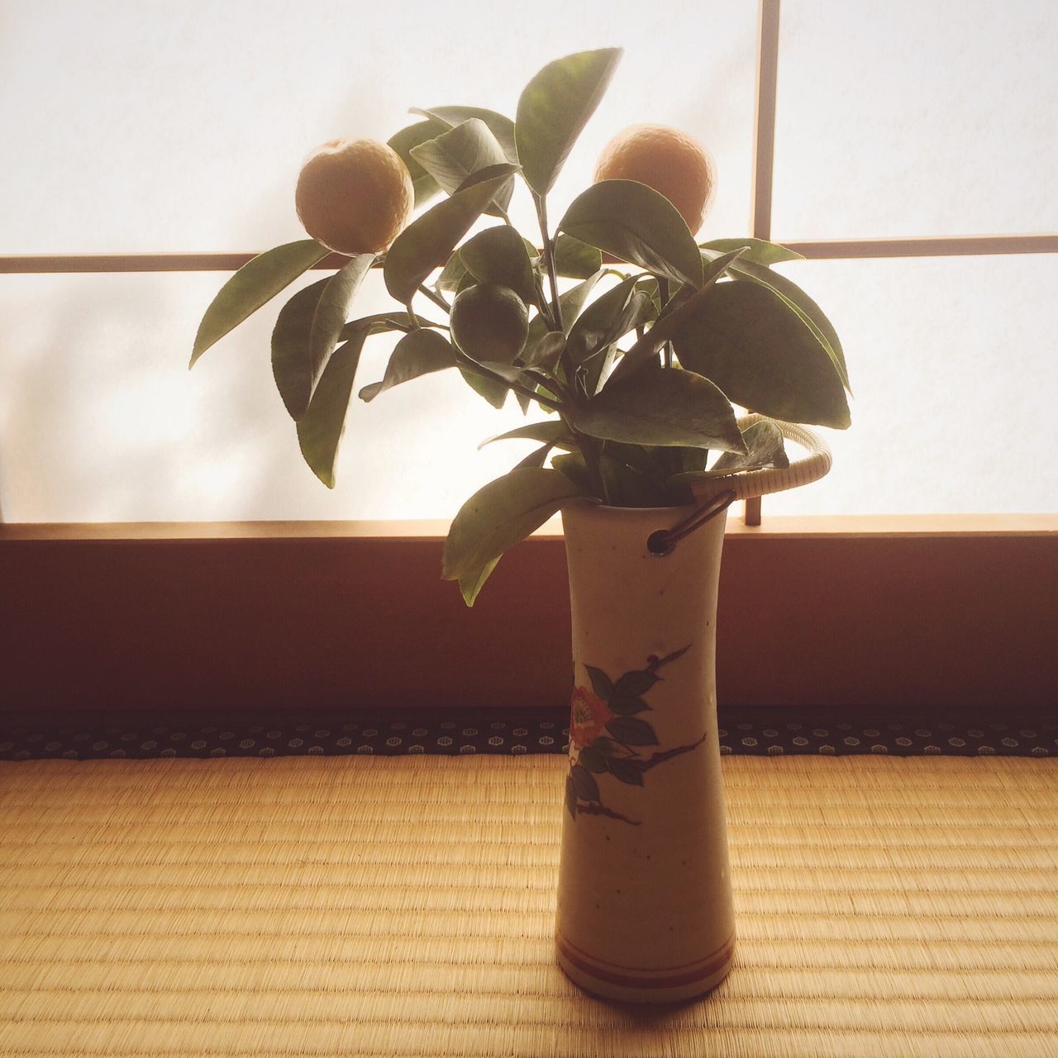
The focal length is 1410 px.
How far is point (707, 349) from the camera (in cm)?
55.1
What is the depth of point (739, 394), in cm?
54.2
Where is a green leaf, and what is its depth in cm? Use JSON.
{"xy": [762, 357], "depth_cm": 53.9}
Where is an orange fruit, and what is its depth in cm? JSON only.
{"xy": [662, 167], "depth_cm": 56.1}
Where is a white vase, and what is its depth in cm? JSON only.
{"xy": [645, 762], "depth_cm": 60.3}
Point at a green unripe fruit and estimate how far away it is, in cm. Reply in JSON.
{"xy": [490, 323], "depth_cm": 53.1}
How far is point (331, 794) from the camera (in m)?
0.809
